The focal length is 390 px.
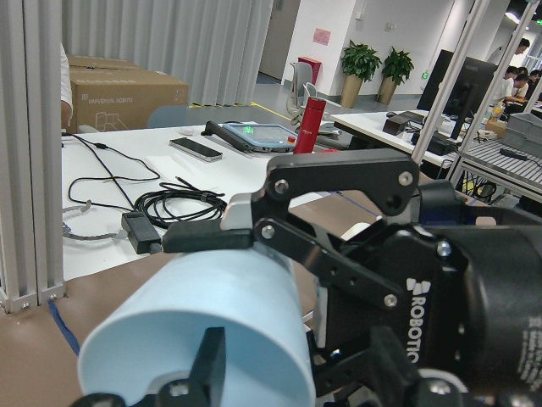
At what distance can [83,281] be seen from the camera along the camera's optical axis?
53.5 centimetres

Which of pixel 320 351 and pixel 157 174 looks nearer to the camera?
pixel 320 351

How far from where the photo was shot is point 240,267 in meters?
0.155

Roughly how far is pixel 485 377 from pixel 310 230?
0.087 meters

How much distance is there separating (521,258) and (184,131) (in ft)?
4.381

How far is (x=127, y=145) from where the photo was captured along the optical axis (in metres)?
1.176

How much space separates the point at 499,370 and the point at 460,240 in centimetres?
5.0

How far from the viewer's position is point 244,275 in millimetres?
151

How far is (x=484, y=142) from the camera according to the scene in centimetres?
208.6

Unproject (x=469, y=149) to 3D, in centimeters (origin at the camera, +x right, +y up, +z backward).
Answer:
(92.4, 26.1, -184.7)

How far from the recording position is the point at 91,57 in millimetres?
3253

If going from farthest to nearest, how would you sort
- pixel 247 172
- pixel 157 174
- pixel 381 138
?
pixel 381 138 → pixel 247 172 → pixel 157 174

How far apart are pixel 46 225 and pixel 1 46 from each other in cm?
19.4

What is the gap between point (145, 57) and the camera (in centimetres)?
364.7

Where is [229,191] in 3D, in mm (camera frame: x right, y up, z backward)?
(-117, 38, -1062)

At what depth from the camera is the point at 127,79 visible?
9.400 ft

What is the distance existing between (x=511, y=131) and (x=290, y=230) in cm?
241.2

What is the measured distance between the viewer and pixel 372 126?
2169 millimetres

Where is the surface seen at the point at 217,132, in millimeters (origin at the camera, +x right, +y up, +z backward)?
(-200, 259, -1403)

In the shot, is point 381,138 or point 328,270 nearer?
point 328,270

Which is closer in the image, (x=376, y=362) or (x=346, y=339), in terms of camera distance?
(x=376, y=362)

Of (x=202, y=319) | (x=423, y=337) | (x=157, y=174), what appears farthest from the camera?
(x=157, y=174)

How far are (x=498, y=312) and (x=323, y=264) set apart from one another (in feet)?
0.211
